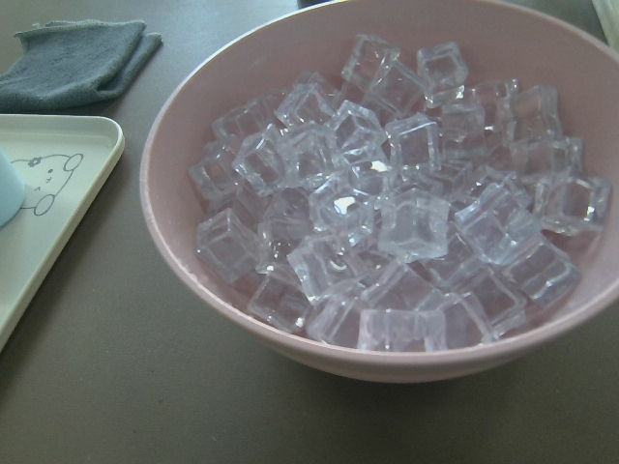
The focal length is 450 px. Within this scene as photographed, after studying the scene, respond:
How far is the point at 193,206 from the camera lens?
205 mm

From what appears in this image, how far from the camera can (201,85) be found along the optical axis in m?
0.214

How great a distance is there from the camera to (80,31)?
1.464 ft

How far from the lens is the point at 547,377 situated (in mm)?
204

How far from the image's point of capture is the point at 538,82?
21.9 cm

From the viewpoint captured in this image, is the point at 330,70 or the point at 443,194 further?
the point at 330,70

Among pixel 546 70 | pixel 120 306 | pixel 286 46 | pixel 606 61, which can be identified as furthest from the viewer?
pixel 120 306

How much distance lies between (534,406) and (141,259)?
0.735 ft

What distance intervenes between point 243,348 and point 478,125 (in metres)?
0.163

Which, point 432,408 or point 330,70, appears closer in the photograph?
point 432,408

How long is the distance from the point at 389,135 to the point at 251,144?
0.067 m

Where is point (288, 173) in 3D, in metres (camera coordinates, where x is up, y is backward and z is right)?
(0.028, -0.209, -0.010)

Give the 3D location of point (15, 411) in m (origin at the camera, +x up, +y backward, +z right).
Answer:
(-0.090, -0.227, -0.149)

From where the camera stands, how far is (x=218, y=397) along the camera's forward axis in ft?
0.715

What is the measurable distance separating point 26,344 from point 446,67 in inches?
10.67

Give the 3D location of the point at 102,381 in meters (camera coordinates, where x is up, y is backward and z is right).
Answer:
(-0.075, -0.231, -0.107)

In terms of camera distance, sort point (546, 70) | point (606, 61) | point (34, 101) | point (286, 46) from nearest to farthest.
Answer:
1. point (606, 61)
2. point (546, 70)
3. point (286, 46)
4. point (34, 101)

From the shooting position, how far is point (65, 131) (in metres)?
0.357

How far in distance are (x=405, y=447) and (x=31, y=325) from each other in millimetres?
213

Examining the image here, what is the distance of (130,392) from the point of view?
0.225 metres

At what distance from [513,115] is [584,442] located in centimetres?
14.8

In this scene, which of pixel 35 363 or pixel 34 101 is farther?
pixel 34 101

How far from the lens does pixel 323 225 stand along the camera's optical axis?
194mm
